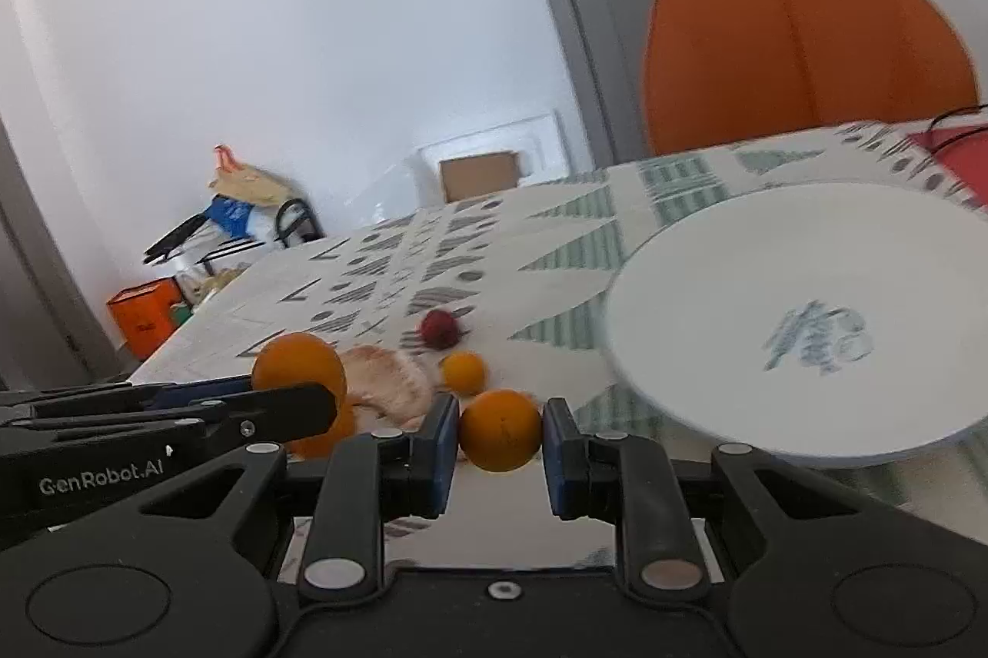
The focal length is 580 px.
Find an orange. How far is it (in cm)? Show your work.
Pixel: (498, 428)
Endpoints: (500, 390), (500, 471)
Span in the image = 471 - 390 = 81 px
Actual span ≈ 1.8 cm
Depth = focal length · actual span / span in the image = 580 · 1.8 / 81 = 12.9 cm
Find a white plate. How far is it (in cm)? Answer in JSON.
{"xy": [819, 324], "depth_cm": 24.4}
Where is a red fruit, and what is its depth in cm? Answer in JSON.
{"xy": [439, 327], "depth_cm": 32.9}
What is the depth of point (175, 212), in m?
2.06
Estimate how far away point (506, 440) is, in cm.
11.9
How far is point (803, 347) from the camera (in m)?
0.23
